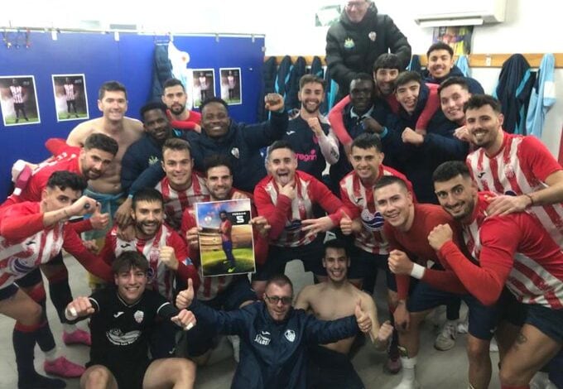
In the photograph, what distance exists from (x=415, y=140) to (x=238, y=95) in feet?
12.8

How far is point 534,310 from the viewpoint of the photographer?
2.02 metres

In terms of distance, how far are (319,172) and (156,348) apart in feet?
5.53

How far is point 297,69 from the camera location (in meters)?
6.09

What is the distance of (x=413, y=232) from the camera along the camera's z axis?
7.61 ft

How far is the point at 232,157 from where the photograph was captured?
3.11 metres

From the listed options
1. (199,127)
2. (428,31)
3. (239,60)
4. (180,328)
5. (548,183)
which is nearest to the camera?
(548,183)

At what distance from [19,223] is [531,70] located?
164 inches

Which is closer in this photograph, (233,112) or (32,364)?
(32,364)

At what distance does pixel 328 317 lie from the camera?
273cm

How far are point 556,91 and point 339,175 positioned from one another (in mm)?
2245

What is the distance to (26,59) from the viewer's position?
423cm

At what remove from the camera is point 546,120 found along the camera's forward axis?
4199 millimetres

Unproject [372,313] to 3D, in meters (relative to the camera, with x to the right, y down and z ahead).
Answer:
(0.52, 0.67, 2.62)

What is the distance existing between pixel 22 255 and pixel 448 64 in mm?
2925

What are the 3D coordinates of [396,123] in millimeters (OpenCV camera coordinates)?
(767, -470, 3084)

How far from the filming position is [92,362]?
7.50ft

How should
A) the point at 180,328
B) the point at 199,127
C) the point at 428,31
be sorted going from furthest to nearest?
the point at 428,31, the point at 199,127, the point at 180,328

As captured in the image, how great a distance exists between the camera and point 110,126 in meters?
3.23

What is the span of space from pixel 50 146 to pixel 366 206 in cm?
218

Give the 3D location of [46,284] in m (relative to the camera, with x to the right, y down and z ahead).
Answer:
(-1.87, 0.72, 3.70)

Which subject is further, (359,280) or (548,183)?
(359,280)
